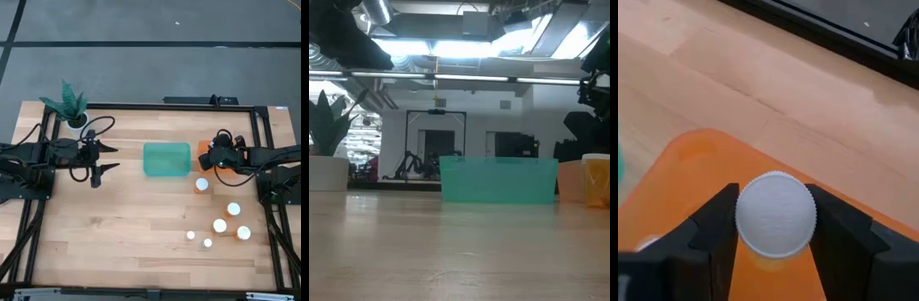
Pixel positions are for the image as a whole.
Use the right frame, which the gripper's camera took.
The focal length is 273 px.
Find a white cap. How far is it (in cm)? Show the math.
Position in the image: (777, 208)
Edges: (753, 179), (799, 253)
Size in the image = √((799 − 753)² + (253 − 179)²) = 87 px
Actual size ≈ 2.6 cm
Depth = focal length × actual size / size in the image = 273 × 2.6 / 87 = 8.2 cm
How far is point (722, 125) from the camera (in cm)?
21.1
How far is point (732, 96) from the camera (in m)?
0.227
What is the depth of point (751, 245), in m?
0.080
